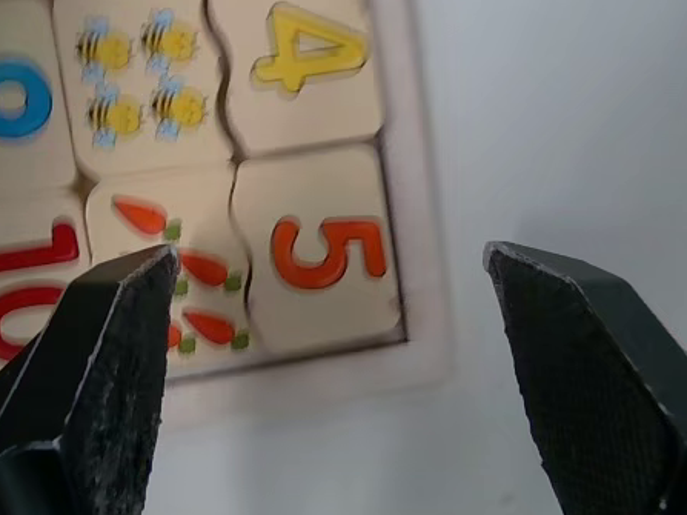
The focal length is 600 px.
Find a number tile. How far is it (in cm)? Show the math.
Location: (291, 13)
Endpoints: (231, 56), (371, 36)
Size in pixels = sqrt((371 - 231)^2 + (56 - 36)^2) = 141 px
Physical size: about 2.6 cm
Depth = focal length * physical size / size in pixels = 600 * 2.6 / 141 = 11.1 cm
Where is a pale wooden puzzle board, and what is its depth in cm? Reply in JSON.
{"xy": [199, 105], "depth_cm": 10.8}
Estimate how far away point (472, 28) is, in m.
0.112
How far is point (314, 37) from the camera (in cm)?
10.8
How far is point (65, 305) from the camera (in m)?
0.079
